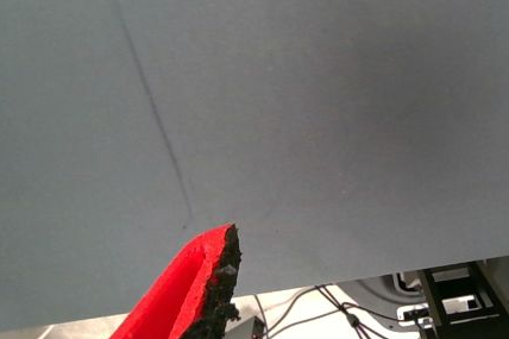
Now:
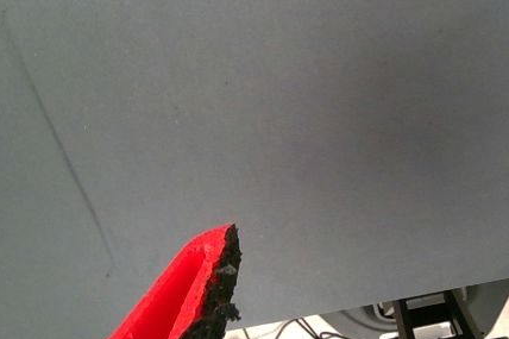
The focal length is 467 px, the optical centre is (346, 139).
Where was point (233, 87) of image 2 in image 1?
[331, 35]
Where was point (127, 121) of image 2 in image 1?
[219, 68]
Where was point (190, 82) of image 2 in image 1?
[288, 28]
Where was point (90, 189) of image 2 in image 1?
[175, 138]
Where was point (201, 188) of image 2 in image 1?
[288, 140]
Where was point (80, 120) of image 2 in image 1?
[171, 65]
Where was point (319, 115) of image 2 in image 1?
[415, 68]
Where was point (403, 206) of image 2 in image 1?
[489, 165]
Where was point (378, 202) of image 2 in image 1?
[464, 161]
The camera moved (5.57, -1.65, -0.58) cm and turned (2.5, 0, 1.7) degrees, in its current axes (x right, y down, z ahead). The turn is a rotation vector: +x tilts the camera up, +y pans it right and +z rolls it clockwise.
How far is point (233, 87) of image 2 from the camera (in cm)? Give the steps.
Match in image 1: (331, 35)
Lens distortion: small
Without the rotation = (331, 35) rotated by (-2.5, 0, -1.7) degrees = (328, 57)
Parallax in x = 328 − 233 = 95 px
Pixels from centre = 328 − 346 = -18 px
Depth = (focal length × move right − pixels from centre × move ahead) / parallax = (467 × 5.57 − (-18) × (-0.58)) / 95 = (2601.19 − 10.44) / 95 = 2590.75 / 95 = 27.3 cm
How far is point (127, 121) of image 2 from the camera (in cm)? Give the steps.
Match in image 1: (219, 68)
Lens distortion: small
Without the rotation = (219, 68) rotated by (-2.5, 0, -1.7) degrees = (218, 92)
Parallax in x = 218 − 127 = 91 px
Pixels from centre = 218 − 346 = -128 px
Depth = (focal length × move right − pixels from centre × move ahead) / parallax = (467 × 5.57 − (-128) × (-0.58)) / 91 = (2601.19 − 74.24) / 91 = 2526.95 / 91 = 27.8 cm
